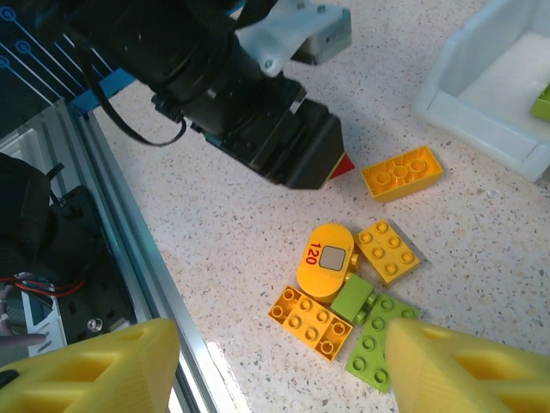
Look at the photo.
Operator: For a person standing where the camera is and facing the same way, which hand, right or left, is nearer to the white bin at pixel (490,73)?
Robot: right
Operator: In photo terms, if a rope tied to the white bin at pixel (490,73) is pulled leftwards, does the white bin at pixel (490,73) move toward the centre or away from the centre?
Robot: toward the centre
